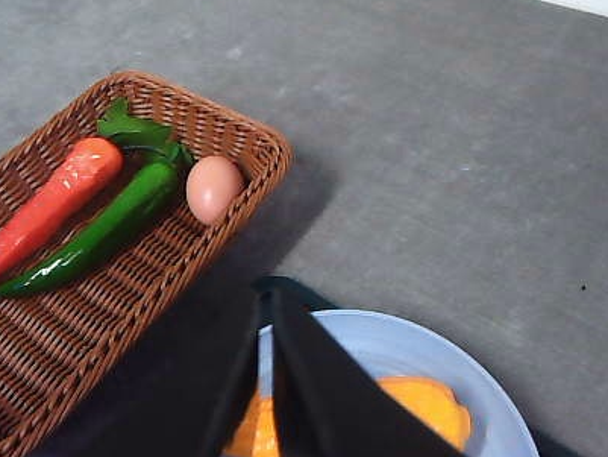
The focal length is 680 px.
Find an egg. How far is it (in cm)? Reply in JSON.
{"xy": [214, 182], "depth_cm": 48.4}
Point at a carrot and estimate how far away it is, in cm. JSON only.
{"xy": [93, 161], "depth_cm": 51.7}
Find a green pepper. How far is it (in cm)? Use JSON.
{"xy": [137, 205], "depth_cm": 49.3}
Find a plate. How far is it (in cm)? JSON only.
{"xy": [390, 346], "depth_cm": 41.4}
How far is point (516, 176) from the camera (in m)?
0.516
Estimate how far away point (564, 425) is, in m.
0.386
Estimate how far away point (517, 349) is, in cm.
42.1
